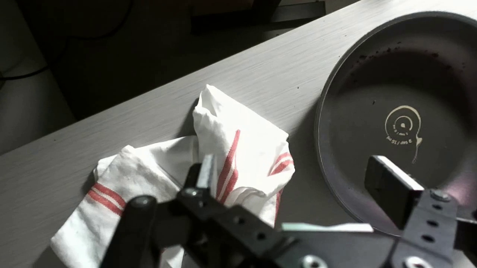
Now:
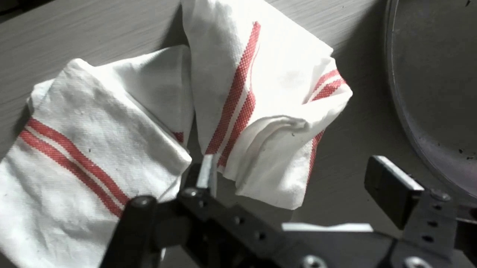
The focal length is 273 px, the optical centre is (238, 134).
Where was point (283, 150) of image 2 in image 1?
[256, 203]
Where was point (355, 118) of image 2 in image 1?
[306, 176]
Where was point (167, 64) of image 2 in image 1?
[183, 147]
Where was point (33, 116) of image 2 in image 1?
[98, 181]
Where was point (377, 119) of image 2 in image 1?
[321, 177]
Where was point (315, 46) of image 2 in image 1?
[276, 133]
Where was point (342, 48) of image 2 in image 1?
[294, 132]
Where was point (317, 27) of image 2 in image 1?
[278, 120]
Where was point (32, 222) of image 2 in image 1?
[93, 250]
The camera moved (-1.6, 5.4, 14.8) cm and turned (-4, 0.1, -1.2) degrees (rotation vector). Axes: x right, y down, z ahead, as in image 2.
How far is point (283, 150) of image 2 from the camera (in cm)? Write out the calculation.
In image 1: (256, 203)
Lens distortion: small
With the camera's turn undone = (256, 203) rotated by (4, -0.1, 1.2) degrees = (254, 183)
Parallax in y = 183 - 150 = 33 px
Pixels from centre = 183 - 134 = 49 px
Depth = (focal length * move down - pixels from centre * move ahead) / parallax = (273 * 5.4 - 49 * 14.8) / 33 = (1474.2 - 725.2) / 33 = 749 / 33 = 22.7 cm
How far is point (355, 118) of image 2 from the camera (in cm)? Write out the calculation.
In image 1: (306, 176)
Lens distortion: small
With the camera's turn undone = (306, 176) rotated by (4, -0.1, 1.2) degrees = (304, 158)
Parallax in x = 304 - 355 = -51 px
Pixels from centre = 304 - 238 = 66 px
Depth = (focal length * move right - pixels from centre * move ahead) / parallax = (273 * (-1.6) - 66 * 14.8) / (-51) = (-436.8 - 976.8) / (-51) = -1413.6 / (-51) = 27.7 cm
